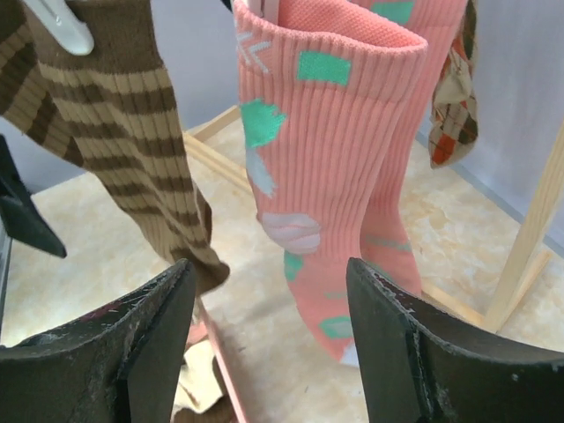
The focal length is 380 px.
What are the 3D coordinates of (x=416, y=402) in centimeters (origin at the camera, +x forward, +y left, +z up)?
(7.7, -2.7, -3.9)

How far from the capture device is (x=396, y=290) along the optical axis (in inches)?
4.38

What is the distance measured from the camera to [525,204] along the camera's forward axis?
50.3cm

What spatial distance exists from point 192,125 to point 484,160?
0.598 m

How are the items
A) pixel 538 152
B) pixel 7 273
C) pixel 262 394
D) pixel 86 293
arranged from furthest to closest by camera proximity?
pixel 7 273 > pixel 86 293 > pixel 538 152 > pixel 262 394

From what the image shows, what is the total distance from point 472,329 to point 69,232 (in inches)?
27.69

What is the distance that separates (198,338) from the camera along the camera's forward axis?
46.6cm

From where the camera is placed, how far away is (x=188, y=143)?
71.8 cm

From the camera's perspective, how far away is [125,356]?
8.0 cm

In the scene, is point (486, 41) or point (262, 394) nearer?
point (262, 394)

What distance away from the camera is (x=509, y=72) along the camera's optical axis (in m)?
0.455

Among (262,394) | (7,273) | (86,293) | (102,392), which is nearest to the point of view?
(102,392)

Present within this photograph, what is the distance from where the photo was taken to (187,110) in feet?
2.741

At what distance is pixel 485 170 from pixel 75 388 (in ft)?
1.950

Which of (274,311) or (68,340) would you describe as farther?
(274,311)

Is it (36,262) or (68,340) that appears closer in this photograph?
(68,340)

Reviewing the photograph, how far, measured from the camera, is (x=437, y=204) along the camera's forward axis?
54.5 cm

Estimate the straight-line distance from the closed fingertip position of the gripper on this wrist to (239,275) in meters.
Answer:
0.387

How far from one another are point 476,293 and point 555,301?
0.266 ft

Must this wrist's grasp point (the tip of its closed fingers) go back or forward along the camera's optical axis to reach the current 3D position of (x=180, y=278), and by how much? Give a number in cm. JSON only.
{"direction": "back", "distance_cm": 2.7}

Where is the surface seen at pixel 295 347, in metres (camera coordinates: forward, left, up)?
(0.443, -0.016, -0.159)

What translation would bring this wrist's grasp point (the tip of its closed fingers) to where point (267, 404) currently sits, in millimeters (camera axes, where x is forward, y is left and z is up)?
(258, 12, -186)

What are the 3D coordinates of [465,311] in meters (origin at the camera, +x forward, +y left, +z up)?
(0.389, -0.189, -0.103)

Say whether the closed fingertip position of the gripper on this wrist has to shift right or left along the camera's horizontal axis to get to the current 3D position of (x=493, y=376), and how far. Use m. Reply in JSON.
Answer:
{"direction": "right", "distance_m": 0.032}

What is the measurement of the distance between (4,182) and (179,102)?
53.2cm

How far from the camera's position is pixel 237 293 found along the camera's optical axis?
1.666 ft
